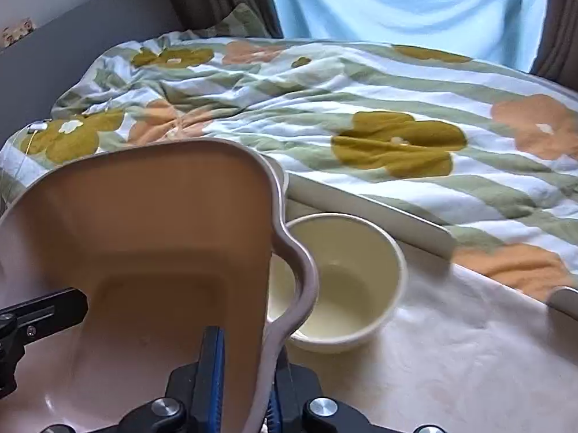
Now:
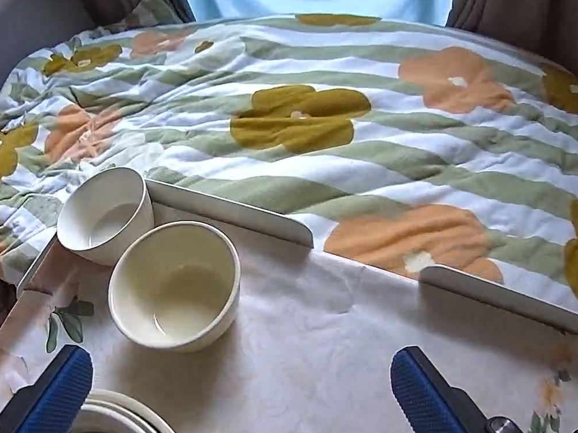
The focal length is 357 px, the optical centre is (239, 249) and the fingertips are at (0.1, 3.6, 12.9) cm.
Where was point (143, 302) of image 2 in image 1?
[278, 295]
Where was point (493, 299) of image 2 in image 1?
out of view
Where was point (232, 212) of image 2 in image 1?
[377, 216]
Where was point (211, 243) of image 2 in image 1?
[371, 242]
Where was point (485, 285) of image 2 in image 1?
out of view
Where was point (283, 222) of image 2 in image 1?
[431, 231]
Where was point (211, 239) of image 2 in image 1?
[372, 238]
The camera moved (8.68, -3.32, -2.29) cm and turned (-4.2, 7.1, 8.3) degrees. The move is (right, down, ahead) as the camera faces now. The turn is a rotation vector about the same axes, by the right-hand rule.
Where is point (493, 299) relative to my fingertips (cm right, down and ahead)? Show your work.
In image 1: out of view, so can't triangulate
Depth by eye ≈ 24.1 cm
Right of the camera ≈ 21.3 cm
Down from the camera ≈ 4.2 cm
Offset = (right, down, depth) - fingertips = (21.3, 4.2, 24.1) - (0.1, 3.6, 12.9) = (21.2, 0.6, 11.2) cm
Between the fingers? no
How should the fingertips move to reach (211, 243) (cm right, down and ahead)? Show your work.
In image 1: (371, 242)
Lens distortion: small
With the camera's turn undone = (371, 242) rotated by (4.2, -7.1, -8.3) degrees = (319, 201)
Shift in x = 319 - 211 = 108 px
Pixels from centre = 319 - 239 = 80 px
Depth = (focal length × move right - pixels from centre × move ahead) / shift = (357 × 8.68 - 80 × (-2.29)) / 108 = (3098.76 - (-183.2)) / 108 = 3281.96 / 108 = 30.4 cm
Right of the camera = (x - centre x) × depth / focal length = (211 - 239) × 30.4 / 357 = -2.4 cm
Down from the camera = (y - centre y) × depth / focal length = (243 - 249) × 30.4 / 357 = -0.5 cm
Offset = (right, down, depth) - fingertips = (-2.4, -0.5, 30.4) - (0.1, 3.6, 12.9) = (-2.5, -4.1, 17.5) cm
Between the fingers? no
